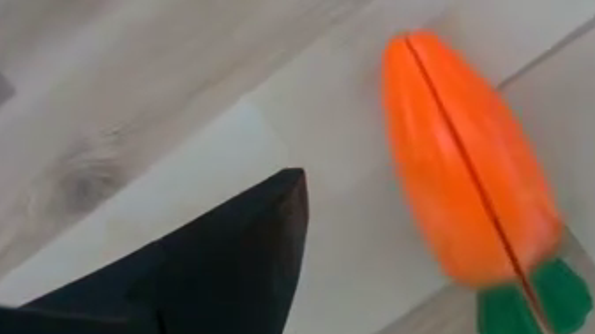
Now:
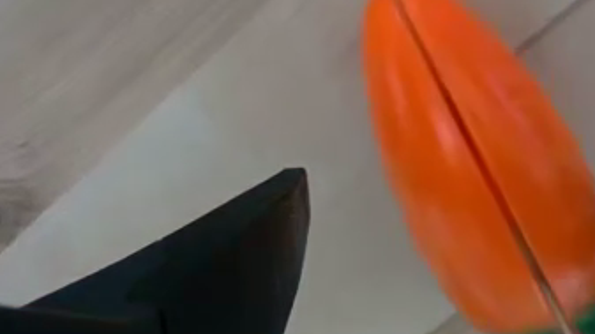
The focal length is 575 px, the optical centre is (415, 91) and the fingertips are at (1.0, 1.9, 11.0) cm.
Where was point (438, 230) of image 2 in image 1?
[434, 213]
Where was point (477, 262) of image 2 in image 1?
[462, 233]
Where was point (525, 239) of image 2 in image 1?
[499, 221]
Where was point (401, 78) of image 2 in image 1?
[411, 102]
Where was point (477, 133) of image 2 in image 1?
[468, 146]
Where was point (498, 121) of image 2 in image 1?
[483, 138]
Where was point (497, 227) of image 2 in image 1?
[478, 210]
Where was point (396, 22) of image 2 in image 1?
[408, 61]
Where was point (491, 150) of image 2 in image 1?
[477, 159]
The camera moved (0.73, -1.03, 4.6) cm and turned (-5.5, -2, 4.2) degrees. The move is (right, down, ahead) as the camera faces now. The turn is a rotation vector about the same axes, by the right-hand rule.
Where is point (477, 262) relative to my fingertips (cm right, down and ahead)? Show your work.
Same point in image 1: (462, 233)
Lens distortion: small
With the camera's turn undone = (462, 233) rotated by (5.5, 2, -4.2) degrees = (489, 172)
Disparity in y = 172 - 262 = -90 px
Pixels from centre = 172 - 91 = 81 px
Depth = (focal length * move down - pixels from centre * move ahead) / disparity = (575 * (-1.03) - 81 * 4.6) / (-90) = (-592.25 - 372.6) / (-90) = -964.85 / (-90) = 10.7 cm
Right of the camera = (x - centre x) * depth / focal length = (477 - 415) * 10.7 / 575 = 1.2 cm
Down from the camera = (y - centre y) * depth / focal length = (262 - 91) * 10.7 / 575 = 3.2 cm
Offset = (right, down, depth) - fingertips = (1.2, 3.2, 10.7) - (1.0, 1.9, 11.0) = (0.2, 1.3, -0.3) cm
If I closed now, would that point be between the fingertips? maybe
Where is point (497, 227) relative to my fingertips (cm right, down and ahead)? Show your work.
Same point in image 1: (478, 210)
Lens distortion: small
With the camera's turn undone = (478, 210) rotated by (5.5, 2, -4.2) degrees = (504, 148)
Disparity in y = 148 - 227 = -79 px
Pixels from centre = 148 - 91 = 57 px
Depth = (focal length * move down - pixels from centre * move ahead) / disparity = (575 * (-1.03) - 57 * 4.6) / (-79) = (-592.25 - 262.2) / (-79) = -854.45 / (-79) = 10.8 cm
Right of the camera = (x - centre x) * depth / focal length = (497 - 415) * 10.8 / 575 = 1.5 cm
Down from the camera = (y - centre y) * depth / focal length = (227 - 91) * 10.8 / 575 = 2.6 cm
Offset = (right, down, depth) - fingertips = (1.5, 2.6, 10.8) - (1.0, 1.9, 11.0) = (0.5, 0.7, -0.2) cm
If I closed now, would that point be between the fingertips? yes
